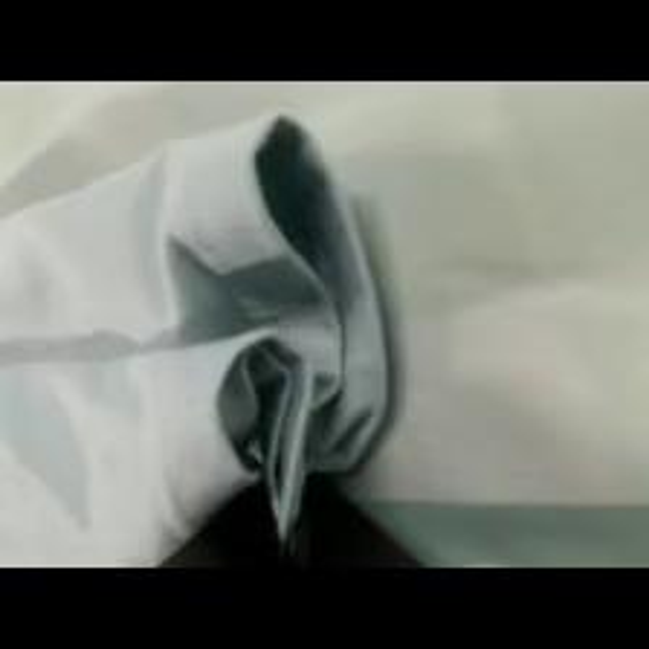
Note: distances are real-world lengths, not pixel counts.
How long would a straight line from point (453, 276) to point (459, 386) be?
I get 0.9 inches.
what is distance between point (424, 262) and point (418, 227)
Just about 0.3 inches.
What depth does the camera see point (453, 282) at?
Looks like 5.3 inches.
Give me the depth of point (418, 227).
Point (418, 227) sits about 5.4 inches away.
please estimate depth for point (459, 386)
It's about 5.4 inches away.
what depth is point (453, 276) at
Close to 5.3 inches.
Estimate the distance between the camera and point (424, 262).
About 5.4 inches.
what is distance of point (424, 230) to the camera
It's roughly 5.4 inches from the lens.
